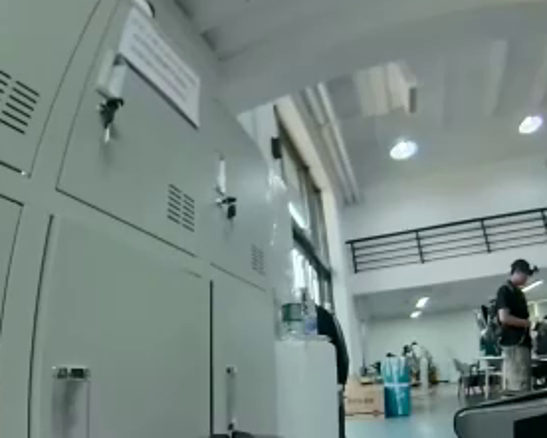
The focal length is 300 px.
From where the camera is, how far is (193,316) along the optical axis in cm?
41.9

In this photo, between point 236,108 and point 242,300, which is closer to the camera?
point 242,300

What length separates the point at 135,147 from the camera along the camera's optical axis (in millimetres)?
400

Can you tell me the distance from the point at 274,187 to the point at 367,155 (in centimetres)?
537.1

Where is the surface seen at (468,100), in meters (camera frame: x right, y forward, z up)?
(3.289, 4.787, 2.088)

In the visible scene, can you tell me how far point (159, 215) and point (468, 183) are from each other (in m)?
6.99

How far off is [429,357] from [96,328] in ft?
20.45

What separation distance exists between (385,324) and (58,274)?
620.0 centimetres

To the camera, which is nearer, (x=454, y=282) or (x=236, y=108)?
(x=236, y=108)

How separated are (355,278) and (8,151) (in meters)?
6.14

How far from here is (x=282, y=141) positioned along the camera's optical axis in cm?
469.3

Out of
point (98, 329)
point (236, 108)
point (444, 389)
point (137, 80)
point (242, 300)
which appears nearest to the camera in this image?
point (98, 329)

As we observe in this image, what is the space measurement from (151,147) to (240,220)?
0.29m

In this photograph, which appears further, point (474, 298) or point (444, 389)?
point (474, 298)

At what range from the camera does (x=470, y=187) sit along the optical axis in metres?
5.92

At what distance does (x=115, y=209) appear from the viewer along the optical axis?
0.34 meters

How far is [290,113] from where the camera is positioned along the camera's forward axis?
4.70 meters

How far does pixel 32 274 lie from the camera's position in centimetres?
21.2

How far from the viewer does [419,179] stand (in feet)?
20.53

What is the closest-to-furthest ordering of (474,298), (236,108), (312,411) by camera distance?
(312,411)
(236,108)
(474,298)

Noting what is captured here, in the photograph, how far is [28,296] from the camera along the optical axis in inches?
7.96

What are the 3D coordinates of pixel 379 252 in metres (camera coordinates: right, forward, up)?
(2.150, 6.043, -0.631)

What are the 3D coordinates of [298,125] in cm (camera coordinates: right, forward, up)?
(41.0, 490.5, 149.1)
